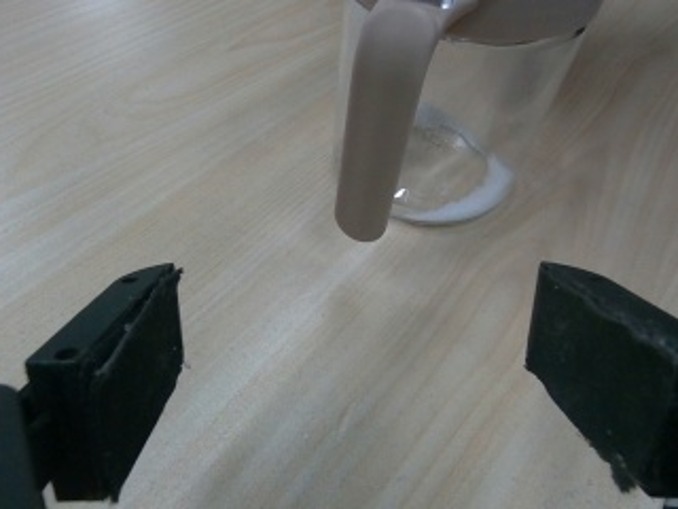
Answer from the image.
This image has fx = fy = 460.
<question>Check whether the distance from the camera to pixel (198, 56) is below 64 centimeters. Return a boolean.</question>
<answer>true</answer>
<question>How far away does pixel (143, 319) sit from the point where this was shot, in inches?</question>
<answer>Somewhere near 3.0 inches.</answer>
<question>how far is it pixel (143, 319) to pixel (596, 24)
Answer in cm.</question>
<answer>Best guess: 35.5 centimeters.</answer>
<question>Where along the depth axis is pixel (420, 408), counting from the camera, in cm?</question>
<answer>Roughly 14.1 centimeters from the viewpoint.</answer>
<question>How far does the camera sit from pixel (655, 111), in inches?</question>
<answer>Its depth is about 10.0 inches.</answer>
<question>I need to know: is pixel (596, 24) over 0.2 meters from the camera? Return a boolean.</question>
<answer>true</answer>
